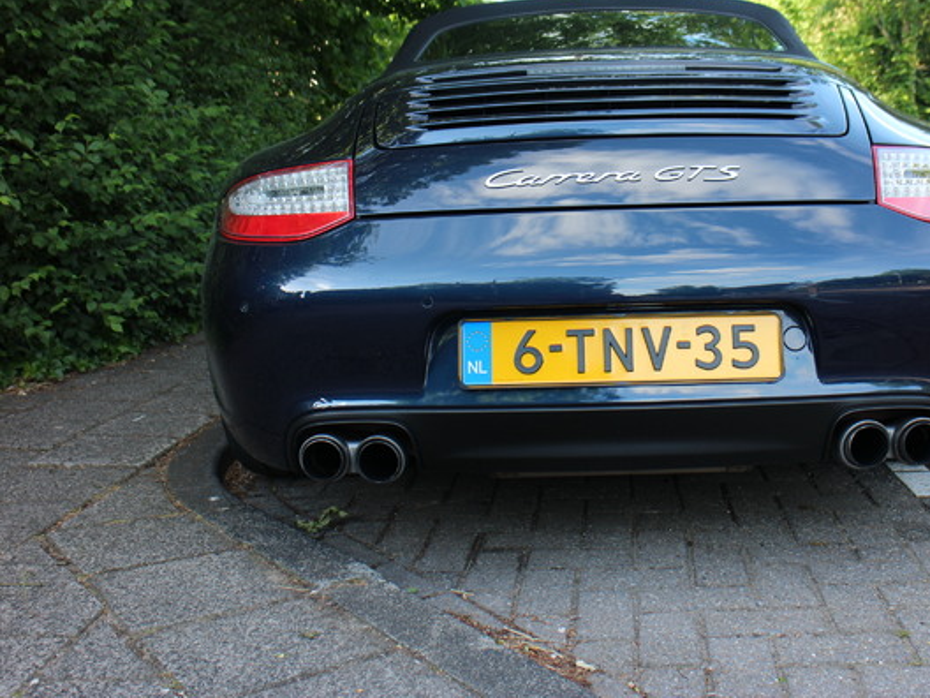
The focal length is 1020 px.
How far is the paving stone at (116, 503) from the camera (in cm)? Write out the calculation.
Endpoints: (64, 527), (178, 511)
Physical size ≈ 32.0 cm
Size in the image = √((178 - 64)² + (527 - 511)²) = 115 px
Distance = focal length × physical size / size in the image = 1020 × 32.0 / 115 = 283.8 cm
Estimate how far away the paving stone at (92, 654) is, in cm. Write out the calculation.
Endpoints: (38, 680), (162, 681)
Physical size ≈ 23.9 cm
Size in the image = √((162 - 38)² + (681 - 680)²) = 124 px
Distance = focal length × physical size / size in the image = 1020 × 23.9 / 124 = 196.6 cm
